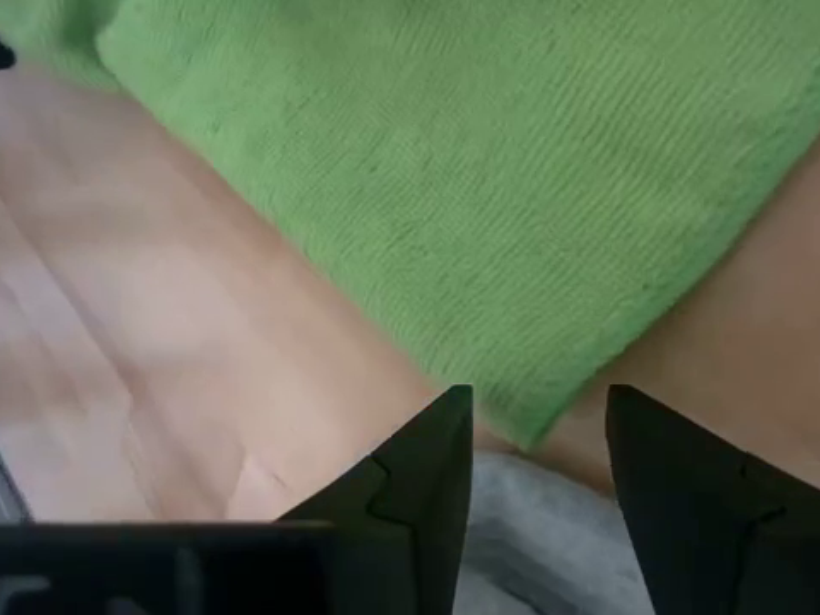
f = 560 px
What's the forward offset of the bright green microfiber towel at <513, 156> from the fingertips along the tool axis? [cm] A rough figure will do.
The bright green microfiber towel at <513, 156>: 3 centimetres.
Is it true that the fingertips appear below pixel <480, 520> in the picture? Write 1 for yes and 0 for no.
0.
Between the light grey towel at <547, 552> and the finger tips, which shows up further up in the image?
In the image, the finger tips appear further up.
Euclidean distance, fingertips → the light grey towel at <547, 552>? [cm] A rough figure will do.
roughly 4 centimetres
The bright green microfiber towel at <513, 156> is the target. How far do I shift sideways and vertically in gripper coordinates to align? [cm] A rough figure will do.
Move 1 centimetre left and 4 centimetres up.
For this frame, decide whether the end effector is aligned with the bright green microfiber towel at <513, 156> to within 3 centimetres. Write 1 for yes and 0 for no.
0
